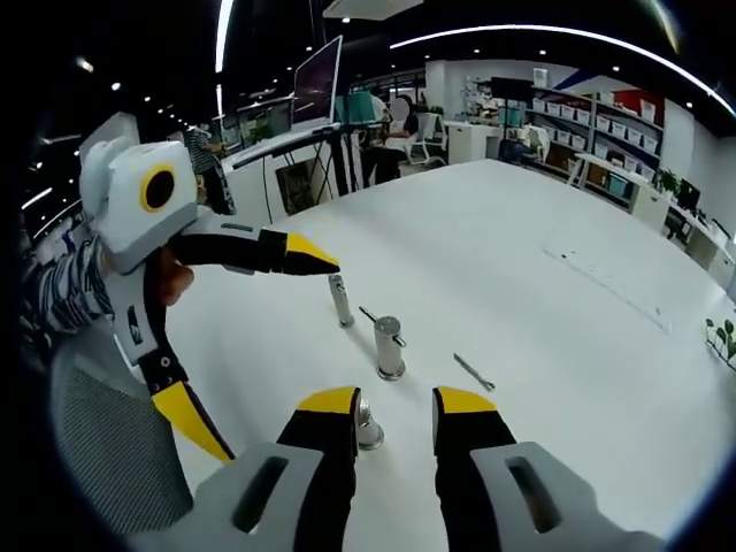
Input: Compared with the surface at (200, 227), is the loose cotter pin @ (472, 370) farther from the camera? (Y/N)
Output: Y
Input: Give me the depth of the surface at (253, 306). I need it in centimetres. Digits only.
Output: 29.3
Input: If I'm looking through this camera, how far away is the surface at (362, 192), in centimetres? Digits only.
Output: 58.5
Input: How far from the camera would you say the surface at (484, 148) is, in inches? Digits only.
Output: 114.1
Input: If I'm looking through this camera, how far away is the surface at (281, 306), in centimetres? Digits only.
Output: 29.2
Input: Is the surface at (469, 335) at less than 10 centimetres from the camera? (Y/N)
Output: N
